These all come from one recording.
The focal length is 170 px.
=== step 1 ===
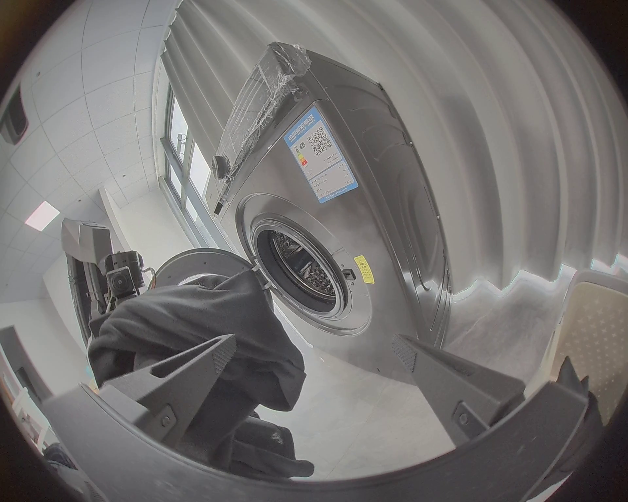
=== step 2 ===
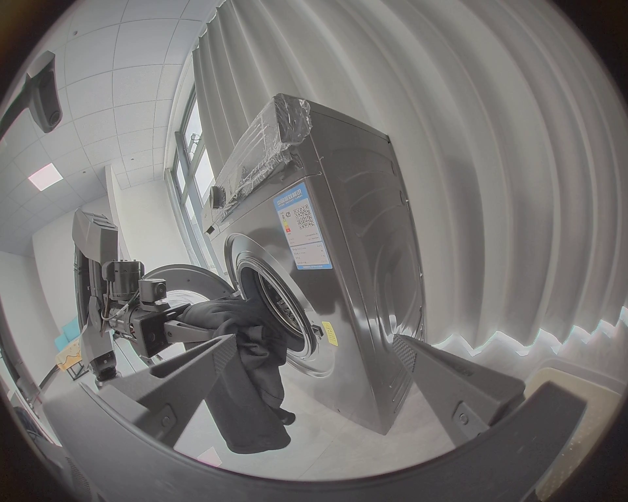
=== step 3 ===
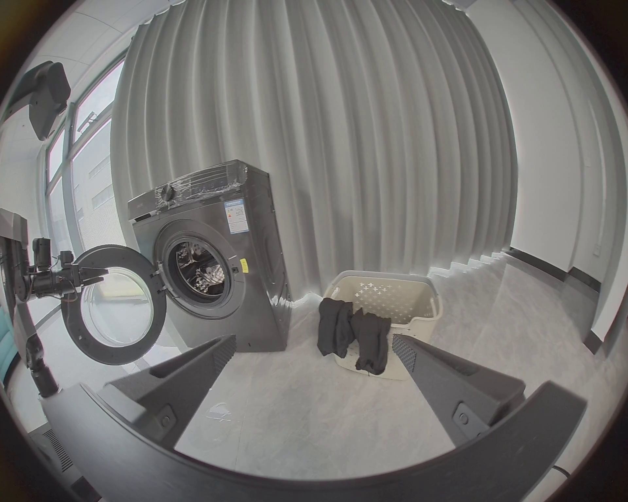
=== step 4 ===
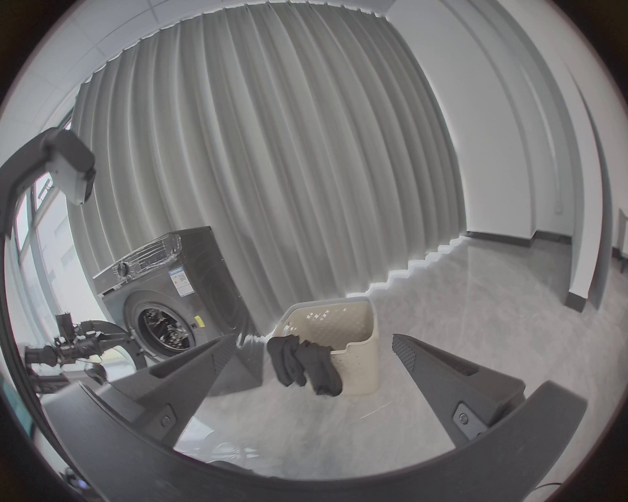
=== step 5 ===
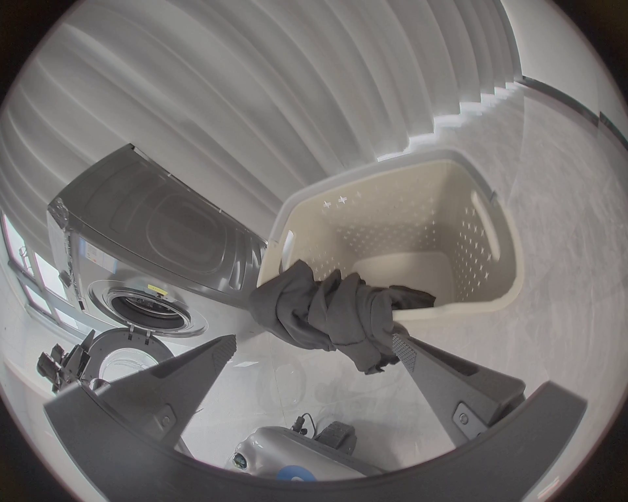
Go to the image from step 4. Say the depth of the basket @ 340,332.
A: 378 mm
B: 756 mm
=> B
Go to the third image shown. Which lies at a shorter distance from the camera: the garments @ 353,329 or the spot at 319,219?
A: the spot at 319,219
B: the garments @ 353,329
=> B
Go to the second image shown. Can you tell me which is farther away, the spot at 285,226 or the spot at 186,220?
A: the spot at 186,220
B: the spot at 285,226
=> A
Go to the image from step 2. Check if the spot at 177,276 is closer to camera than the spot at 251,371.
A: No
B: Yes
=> A
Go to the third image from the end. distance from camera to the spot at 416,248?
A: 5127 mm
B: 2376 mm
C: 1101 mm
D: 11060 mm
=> C
